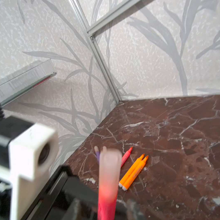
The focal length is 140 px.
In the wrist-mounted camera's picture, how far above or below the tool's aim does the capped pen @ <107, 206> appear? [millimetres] About 15 millimeters down.
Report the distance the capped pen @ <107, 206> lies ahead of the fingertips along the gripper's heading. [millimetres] 9 millimeters along the approach axis.
